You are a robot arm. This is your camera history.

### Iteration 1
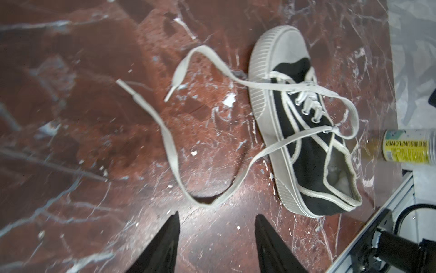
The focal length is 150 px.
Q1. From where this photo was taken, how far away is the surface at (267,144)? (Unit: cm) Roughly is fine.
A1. 22 cm


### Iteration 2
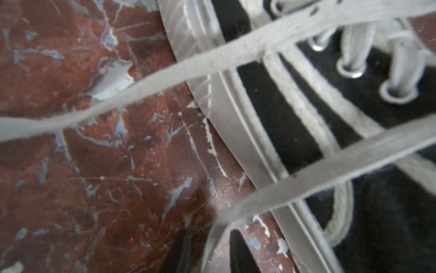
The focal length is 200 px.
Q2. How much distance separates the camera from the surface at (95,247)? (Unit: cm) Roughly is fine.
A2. 8 cm

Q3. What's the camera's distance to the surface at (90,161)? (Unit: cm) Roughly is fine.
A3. 8 cm

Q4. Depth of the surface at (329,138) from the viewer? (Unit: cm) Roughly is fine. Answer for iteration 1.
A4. 17 cm

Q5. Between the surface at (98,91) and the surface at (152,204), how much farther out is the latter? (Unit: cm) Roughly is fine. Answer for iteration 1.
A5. 2 cm


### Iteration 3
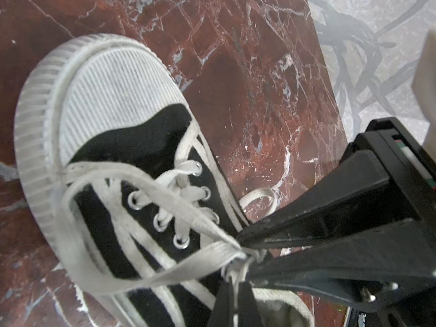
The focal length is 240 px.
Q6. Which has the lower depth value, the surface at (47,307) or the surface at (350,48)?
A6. the surface at (47,307)

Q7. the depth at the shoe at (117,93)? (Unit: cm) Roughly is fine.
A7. 12 cm

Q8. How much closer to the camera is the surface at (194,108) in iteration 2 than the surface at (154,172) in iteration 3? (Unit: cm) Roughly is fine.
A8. 3 cm

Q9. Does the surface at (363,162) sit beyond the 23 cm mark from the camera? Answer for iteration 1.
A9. yep


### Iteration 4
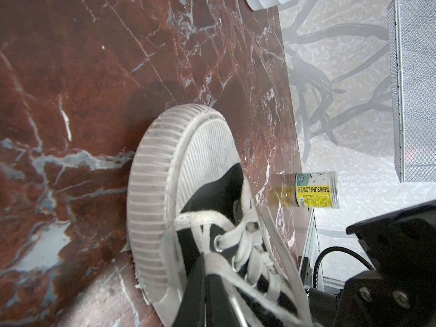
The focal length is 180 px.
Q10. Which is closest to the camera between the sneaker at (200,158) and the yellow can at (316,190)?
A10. the sneaker


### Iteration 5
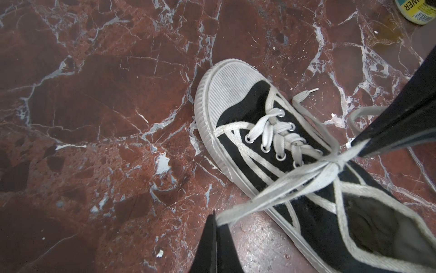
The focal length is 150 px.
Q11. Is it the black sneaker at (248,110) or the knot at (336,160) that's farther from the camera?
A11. the black sneaker

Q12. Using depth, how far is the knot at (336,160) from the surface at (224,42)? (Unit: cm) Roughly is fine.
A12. 19 cm

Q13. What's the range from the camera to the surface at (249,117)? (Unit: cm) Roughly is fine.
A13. 15 cm

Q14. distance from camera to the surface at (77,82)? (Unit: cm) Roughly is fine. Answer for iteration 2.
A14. 8 cm

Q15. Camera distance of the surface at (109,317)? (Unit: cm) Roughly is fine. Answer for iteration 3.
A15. 14 cm

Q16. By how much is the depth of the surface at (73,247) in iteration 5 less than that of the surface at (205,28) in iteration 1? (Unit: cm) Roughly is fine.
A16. 5 cm

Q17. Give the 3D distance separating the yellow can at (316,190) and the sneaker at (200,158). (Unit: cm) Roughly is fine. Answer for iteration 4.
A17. 42 cm

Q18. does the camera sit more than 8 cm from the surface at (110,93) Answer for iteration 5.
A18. yep

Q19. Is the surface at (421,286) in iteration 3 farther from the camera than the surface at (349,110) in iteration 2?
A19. yep

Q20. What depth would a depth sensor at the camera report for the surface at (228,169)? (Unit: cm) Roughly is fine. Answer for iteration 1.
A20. 20 cm

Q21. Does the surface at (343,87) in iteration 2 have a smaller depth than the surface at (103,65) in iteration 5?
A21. yep

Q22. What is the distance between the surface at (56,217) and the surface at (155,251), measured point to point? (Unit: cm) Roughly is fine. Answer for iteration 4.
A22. 5 cm

